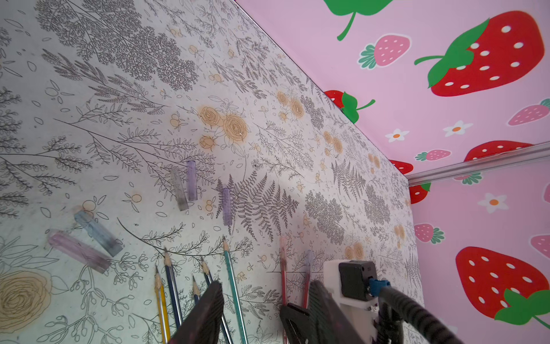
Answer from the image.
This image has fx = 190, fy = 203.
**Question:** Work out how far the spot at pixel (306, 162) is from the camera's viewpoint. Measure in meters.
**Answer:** 0.376 m

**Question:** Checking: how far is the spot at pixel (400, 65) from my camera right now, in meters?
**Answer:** 0.431 m

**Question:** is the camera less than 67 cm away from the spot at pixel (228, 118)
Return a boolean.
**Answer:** true

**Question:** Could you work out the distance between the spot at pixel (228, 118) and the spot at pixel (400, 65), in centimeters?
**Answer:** 41.5 cm

